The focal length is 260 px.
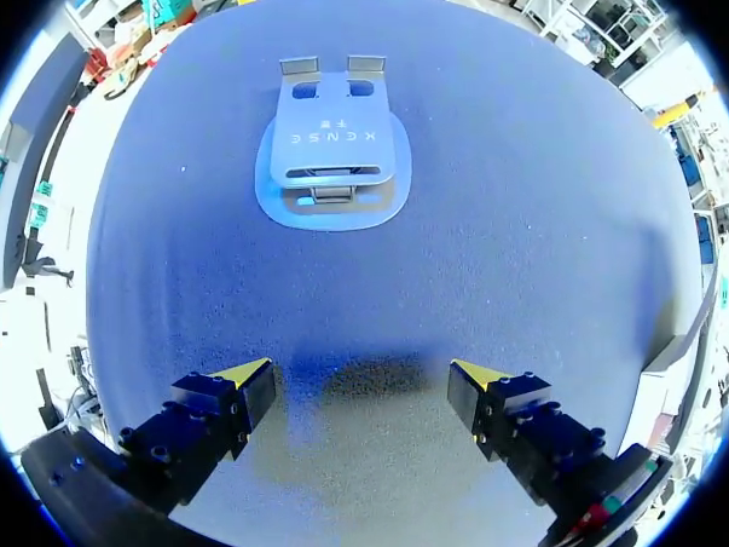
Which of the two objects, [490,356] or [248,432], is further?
[490,356]

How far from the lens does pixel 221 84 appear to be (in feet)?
0.406

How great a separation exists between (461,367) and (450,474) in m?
0.086

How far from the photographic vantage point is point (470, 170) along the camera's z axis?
130 mm

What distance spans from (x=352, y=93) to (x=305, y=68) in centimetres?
3.2

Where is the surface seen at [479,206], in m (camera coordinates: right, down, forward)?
(0.064, -0.037, 0.129)

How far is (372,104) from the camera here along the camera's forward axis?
110 millimetres

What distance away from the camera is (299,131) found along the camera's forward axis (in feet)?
0.348

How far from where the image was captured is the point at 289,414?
0.112 meters

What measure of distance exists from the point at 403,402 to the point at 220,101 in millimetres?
216

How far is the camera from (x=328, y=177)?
0.105m

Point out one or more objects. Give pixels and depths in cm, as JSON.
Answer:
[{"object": "dark table", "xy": [553, 230], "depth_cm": 13.2}, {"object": "stand", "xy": [333, 151], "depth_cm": 10.6}]

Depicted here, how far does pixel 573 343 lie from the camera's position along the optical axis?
127 millimetres

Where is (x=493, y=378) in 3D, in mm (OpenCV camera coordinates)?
(50, 40, 84)

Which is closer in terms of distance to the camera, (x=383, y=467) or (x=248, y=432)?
(x=248, y=432)

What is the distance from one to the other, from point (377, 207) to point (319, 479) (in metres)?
0.155

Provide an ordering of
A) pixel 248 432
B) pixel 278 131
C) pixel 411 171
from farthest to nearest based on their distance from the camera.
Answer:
pixel 411 171
pixel 278 131
pixel 248 432

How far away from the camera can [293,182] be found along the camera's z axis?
0.340ft
